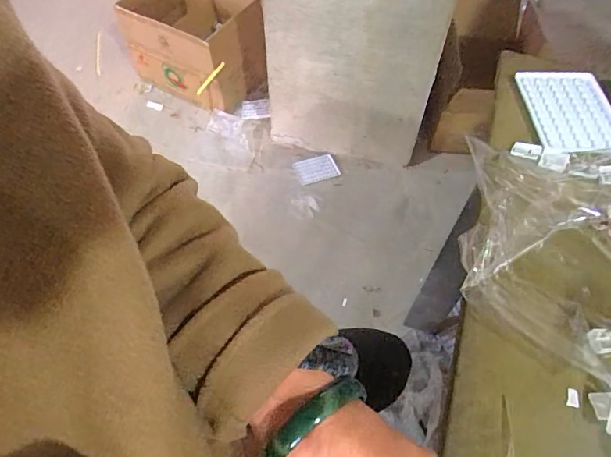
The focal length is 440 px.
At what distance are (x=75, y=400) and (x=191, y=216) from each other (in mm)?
150

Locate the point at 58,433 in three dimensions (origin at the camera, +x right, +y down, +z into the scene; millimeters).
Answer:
(-97, 80, 175)

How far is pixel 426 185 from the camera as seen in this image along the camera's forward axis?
4.400 ft

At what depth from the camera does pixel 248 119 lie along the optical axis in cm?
143.2

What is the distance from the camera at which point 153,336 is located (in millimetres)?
198

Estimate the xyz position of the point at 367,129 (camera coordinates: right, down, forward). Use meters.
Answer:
(0.180, -0.288, 1.285)

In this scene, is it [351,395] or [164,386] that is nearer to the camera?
[164,386]

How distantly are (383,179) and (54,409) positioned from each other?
124.2 cm

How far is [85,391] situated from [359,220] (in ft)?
3.744

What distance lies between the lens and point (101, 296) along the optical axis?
7.24 inches

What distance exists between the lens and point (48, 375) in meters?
0.172

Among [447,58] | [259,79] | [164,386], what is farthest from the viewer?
[259,79]

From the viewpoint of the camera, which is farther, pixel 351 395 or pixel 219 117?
pixel 219 117

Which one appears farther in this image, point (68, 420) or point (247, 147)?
point (247, 147)

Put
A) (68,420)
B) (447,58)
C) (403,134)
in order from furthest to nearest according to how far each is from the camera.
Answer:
(403,134)
(447,58)
(68,420)

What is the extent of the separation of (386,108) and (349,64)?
0.176 m

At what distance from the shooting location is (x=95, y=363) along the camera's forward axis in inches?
7.20

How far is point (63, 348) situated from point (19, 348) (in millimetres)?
17

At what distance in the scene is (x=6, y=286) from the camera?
16.2 cm

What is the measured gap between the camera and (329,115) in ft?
4.154

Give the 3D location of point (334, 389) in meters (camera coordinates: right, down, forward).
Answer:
(0.016, 0.089, 0.251)

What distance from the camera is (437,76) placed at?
1.120m

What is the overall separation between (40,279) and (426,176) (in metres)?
1.306
